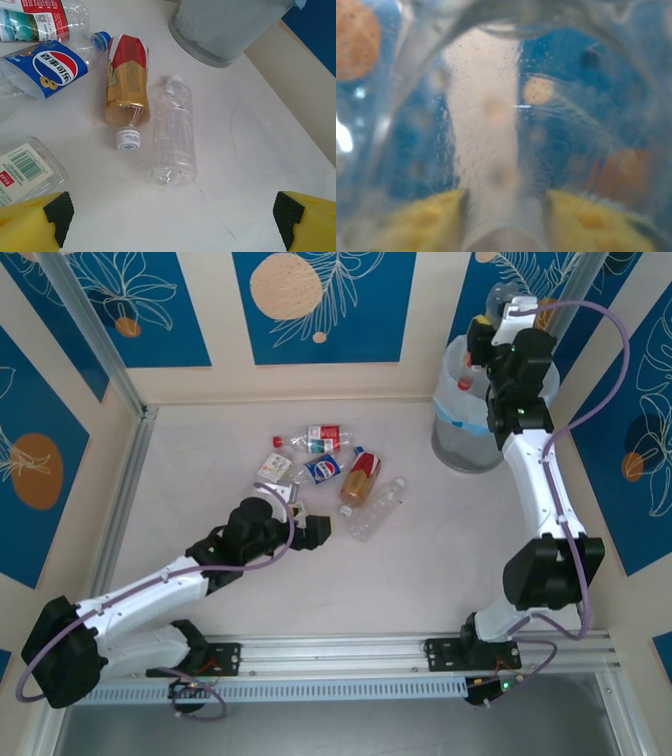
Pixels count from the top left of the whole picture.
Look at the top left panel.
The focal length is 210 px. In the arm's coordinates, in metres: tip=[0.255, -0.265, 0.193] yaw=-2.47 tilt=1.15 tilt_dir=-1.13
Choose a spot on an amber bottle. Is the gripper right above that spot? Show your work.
Amber bottle: pixel (127, 78)
Going straight down, the gripper lands at: (95, 247)
Gap right in the picture ≈ -0.011 m (measured in the arm's xy plane; from this camera angle, the point appears right of the landing spot)
Gap up in the picture ≈ 0.192 m
Picture right, in the arm's axes = (cos(yaw), sin(yaw)) = (cos(-2.47), sin(-2.47)) = (-0.783, -0.622)
Picture up, in the arm's axes = (-sin(yaw), cos(yaw)) = (0.622, -0.783)
Move = gap right × picture right + gap up × picture up = -0.011 × (-0.783, -0.622) + 0.192 × (0.622, -0.783) = (0.128, -0.143) m
Target = tip + move = (0.255, -0.265) + (0.128, -0.143) = (0.383, -0.408) m
Length of the move = √(0.128² + (-0.143)²) = 0.192 m
Lined up (within 0.02 m)? 0.192 ≥ 0.02, so no
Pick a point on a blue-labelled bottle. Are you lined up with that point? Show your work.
Blue-labelled bottle: pixel (44, 69)
Going straight down, the gripper lands at: (95, 247)
Gap right in the picture ≈ -0.110 m
Gap up in the picture ≈ 0.180 m
Picture right, in the arm's axes = (cos(yaw), sin(yaw)) = (cos(-2.47), sin(-2.47)) = (-0.783, -0.622)
Picture up, in the arm's axes = (-sin(yaw), cos(yaw)) = (0.622, -0.783)
Move = gap right × picture right + gap up × picture up = -0.110 × (-0.783, -0.622) + 0.180 × (0.622, -0.783) = (0.198, -0.073) m
Target = tip + move = (0.255, -0.265) + (0.198, -0.073) = (0.453, -0.338) m
Length of the move = √(0.198² + (-0.073)²) = 0.211 m
Lined up (within 0.02 m)? 0.211 ≥ 0.02, so no
